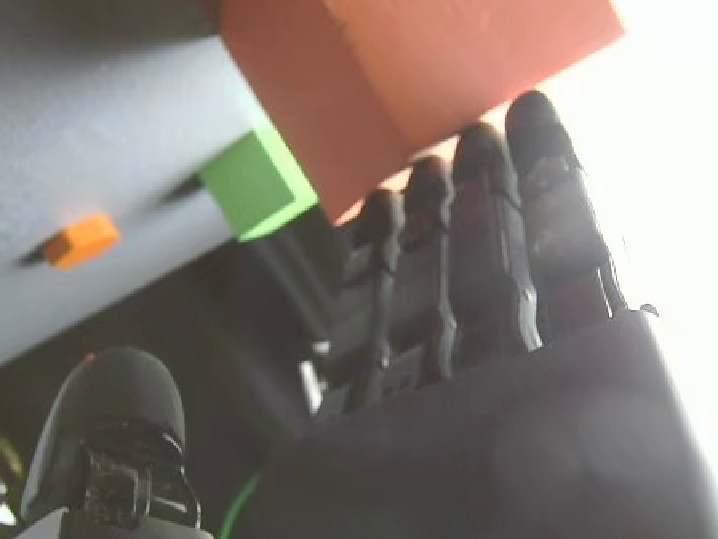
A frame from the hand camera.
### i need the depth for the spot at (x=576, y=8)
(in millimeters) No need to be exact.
Approximately 191 mm.

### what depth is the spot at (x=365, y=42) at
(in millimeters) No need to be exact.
Approximately 169 mm.

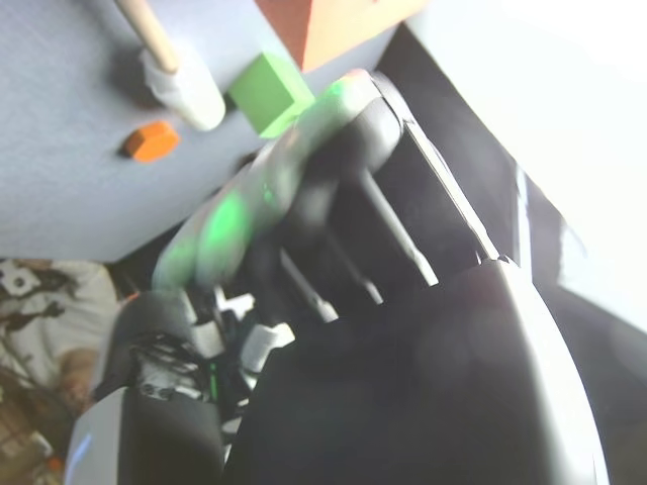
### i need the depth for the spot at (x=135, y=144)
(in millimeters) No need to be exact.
Approximately 343 mm.

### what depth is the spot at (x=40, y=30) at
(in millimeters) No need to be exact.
Approximately 189 mm.

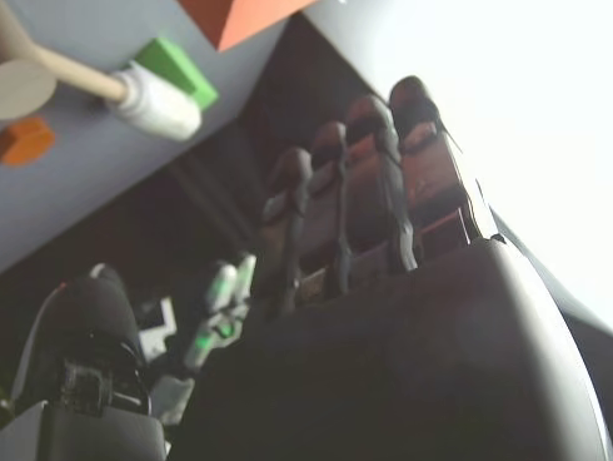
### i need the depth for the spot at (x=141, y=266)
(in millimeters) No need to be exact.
Approximately 863 mm.

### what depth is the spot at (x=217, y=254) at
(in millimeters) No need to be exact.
Approximately 891 mm.

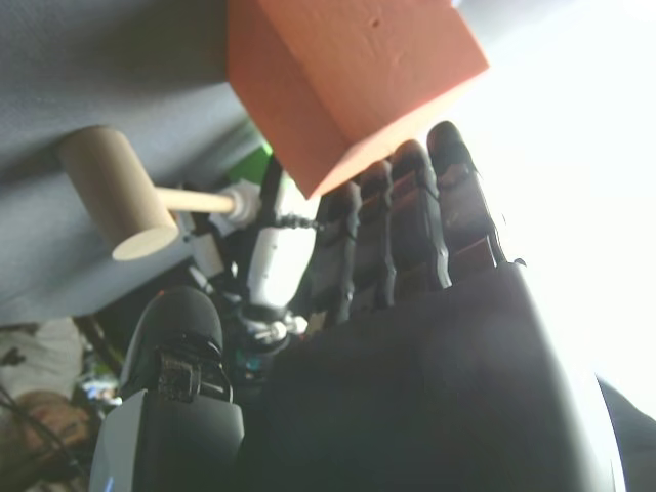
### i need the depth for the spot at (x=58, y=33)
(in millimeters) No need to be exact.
Approximately 138 mm.

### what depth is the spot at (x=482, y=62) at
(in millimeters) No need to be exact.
Approximately 189 mm.

